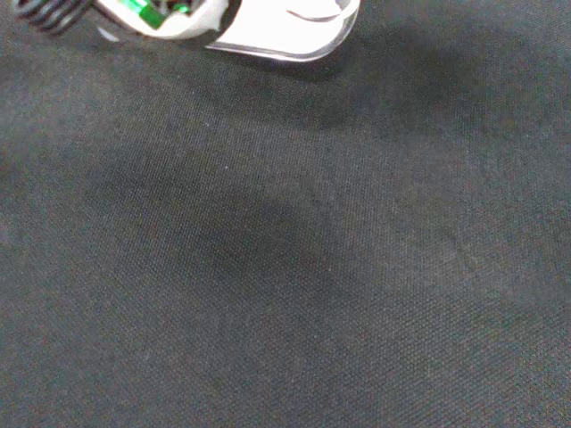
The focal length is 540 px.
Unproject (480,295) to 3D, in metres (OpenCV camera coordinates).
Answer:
(0.043, 0.018, 0.124)

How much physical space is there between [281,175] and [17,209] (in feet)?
0.217

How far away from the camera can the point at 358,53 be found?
16.0cm

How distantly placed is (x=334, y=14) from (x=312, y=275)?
0.216 ft

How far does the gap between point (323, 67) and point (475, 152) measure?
0.049 meters

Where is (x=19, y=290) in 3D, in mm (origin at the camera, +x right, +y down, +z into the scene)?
(-62, 17, 126)

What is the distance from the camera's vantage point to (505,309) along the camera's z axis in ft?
0.401

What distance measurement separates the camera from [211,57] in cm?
16.0

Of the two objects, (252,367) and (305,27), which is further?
(305,27)

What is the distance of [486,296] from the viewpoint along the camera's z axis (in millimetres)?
124

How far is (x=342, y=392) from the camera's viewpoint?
0.114m

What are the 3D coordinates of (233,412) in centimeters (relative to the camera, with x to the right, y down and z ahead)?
(-1.1, 4.1, 11.3)

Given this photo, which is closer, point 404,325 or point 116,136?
point 404,325

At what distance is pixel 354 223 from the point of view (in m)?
0.133

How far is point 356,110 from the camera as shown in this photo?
0.493 feet

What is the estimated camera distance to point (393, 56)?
15.9 centimetres

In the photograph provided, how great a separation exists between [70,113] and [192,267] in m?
0.059

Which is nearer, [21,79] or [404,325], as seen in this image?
[404,325]

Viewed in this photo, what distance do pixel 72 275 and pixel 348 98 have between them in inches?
3.35

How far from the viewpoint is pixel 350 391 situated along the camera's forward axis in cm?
11.4

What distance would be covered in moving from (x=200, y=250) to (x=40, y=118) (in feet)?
0.202
